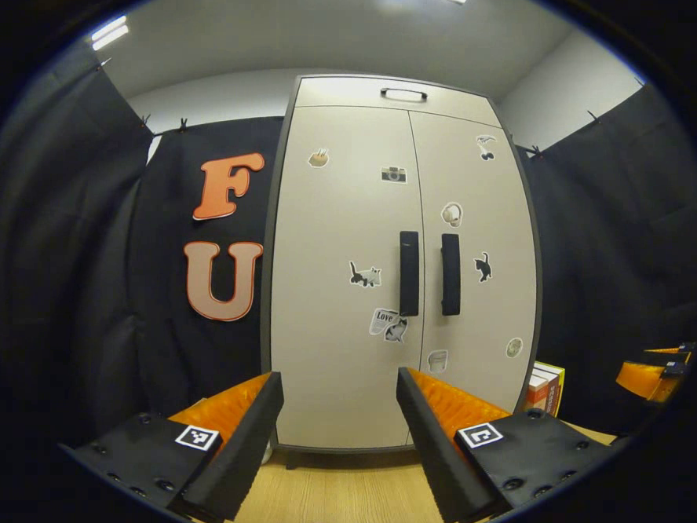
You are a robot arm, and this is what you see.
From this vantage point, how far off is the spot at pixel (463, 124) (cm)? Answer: 46.8 centimetres or so.
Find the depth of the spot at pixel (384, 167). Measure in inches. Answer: It's about 17.4 inches away.
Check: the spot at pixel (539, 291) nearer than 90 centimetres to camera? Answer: yes
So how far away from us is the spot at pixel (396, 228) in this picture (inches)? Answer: About 16.6 inches from the camera.
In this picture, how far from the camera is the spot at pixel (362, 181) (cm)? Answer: Looks like 43.7 centimetres.
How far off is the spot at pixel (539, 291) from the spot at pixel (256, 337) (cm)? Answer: The distance is about 85.5 centimetres.
